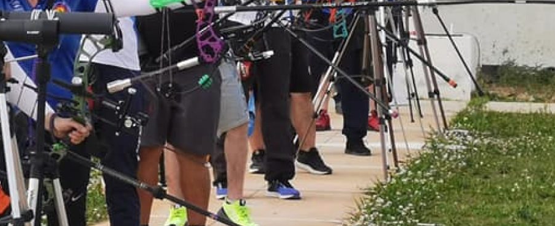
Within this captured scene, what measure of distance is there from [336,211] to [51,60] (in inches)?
283

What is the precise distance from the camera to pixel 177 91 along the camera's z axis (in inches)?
627

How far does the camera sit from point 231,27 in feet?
59.7

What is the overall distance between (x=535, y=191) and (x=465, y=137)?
610 centimetres

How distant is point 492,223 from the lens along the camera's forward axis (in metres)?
18.7

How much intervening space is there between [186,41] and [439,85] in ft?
60.0

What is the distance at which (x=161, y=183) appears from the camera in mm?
18277

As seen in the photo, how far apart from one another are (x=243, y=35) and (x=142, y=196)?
1.96 m

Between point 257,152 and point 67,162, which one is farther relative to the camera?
point 257,152

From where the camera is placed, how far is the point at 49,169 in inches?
471

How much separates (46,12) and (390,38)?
14034mm

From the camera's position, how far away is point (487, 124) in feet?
95.6

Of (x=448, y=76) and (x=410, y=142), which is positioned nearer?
(x=410, y=142)

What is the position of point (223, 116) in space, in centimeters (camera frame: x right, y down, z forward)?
(-30, 2, 1794)

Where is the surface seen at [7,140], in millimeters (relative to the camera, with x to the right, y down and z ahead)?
(-903, 93, 10911)

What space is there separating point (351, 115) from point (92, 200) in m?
5.35

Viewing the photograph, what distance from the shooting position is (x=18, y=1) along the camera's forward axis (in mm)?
12964

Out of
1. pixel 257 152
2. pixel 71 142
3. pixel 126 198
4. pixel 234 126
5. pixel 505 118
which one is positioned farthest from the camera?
pixel 505 118

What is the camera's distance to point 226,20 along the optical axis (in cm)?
1844

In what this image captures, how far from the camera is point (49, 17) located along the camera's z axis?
11.0 metres

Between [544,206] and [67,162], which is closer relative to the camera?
[67,162]

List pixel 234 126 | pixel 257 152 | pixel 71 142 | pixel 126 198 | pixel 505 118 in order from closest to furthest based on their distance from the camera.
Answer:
pixel 71 142 < pixel 126 198 < pixel 234 126 < pixel 257 152 < pixel 505 118

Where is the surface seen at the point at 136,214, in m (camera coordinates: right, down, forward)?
(-0.64, 0.46, 14.87)
